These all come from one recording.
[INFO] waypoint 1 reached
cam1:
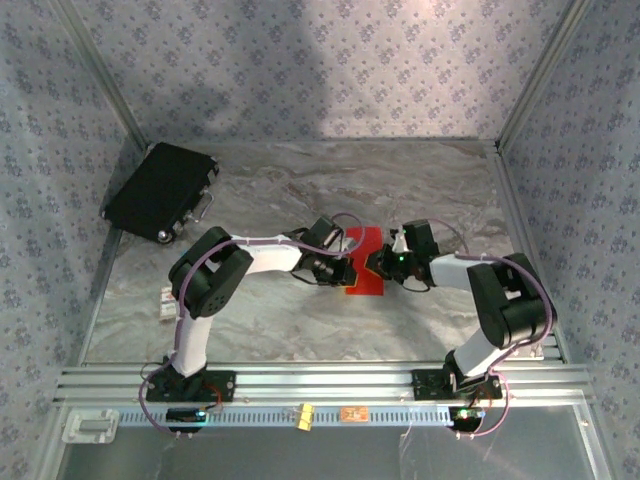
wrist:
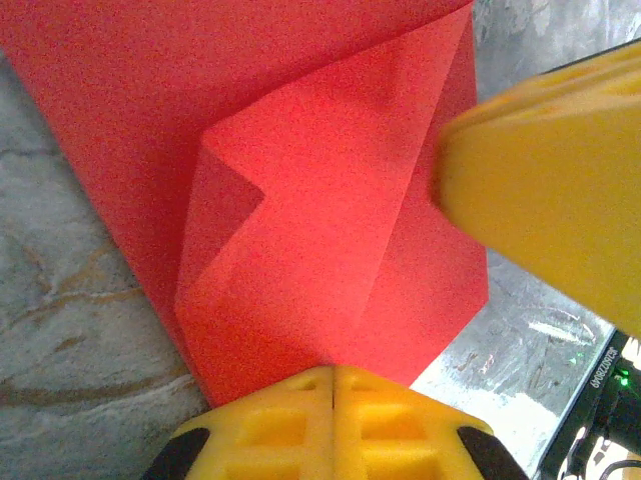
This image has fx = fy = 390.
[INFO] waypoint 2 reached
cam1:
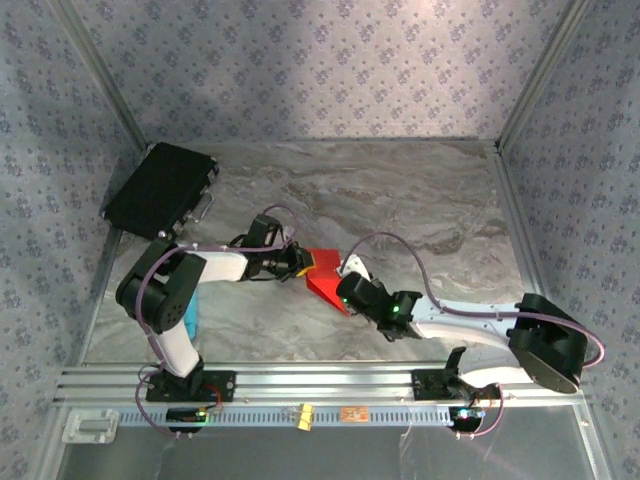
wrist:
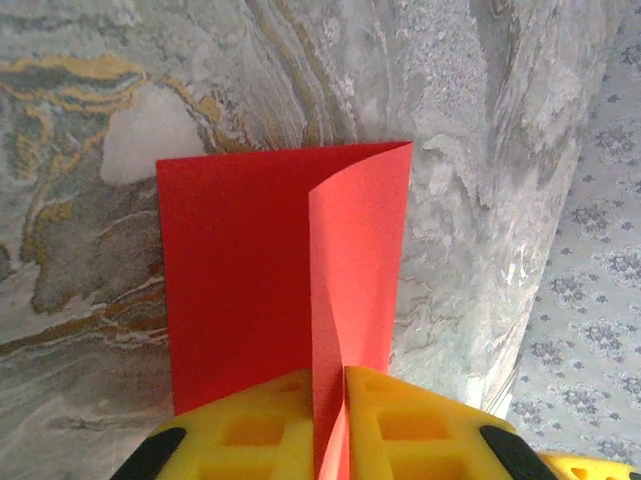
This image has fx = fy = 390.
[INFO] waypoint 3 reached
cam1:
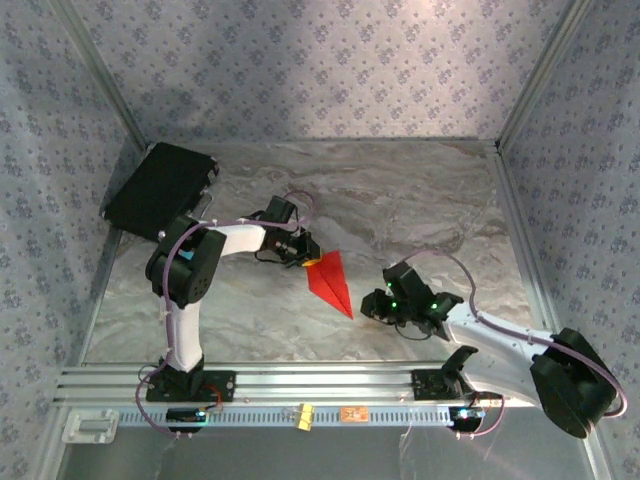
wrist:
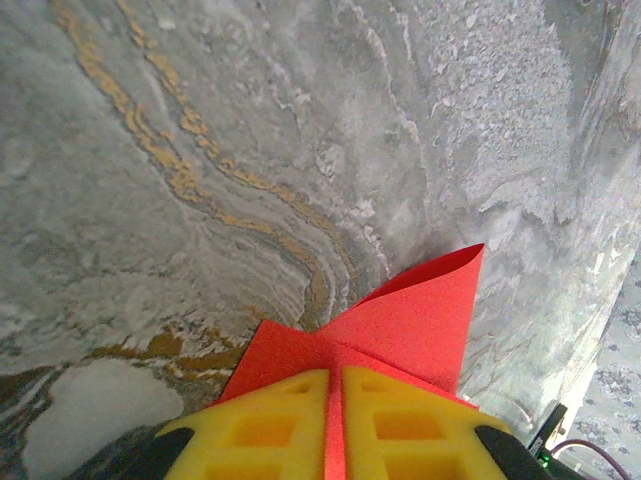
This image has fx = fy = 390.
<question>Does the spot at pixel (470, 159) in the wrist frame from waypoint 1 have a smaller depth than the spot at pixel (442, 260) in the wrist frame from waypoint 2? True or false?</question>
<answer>True</answer>
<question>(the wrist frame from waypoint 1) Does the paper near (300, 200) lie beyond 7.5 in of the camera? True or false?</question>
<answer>False</answer>
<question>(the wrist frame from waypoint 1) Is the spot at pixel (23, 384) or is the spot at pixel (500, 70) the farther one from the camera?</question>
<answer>The spot at pixel (500, 70)</answer>
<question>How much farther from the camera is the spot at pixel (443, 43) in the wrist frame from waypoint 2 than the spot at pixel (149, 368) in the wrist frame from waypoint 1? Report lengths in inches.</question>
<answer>3.1 in</answer>
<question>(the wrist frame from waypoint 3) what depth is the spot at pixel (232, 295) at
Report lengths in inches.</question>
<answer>2.6 in</answer>
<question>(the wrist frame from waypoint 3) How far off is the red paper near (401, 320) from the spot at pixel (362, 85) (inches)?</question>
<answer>2.5 in</answer>
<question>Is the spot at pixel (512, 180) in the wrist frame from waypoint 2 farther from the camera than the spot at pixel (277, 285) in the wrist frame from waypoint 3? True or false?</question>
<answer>True</answer>
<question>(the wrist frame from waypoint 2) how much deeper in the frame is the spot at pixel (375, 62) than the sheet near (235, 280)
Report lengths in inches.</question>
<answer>1.1 in</answer>
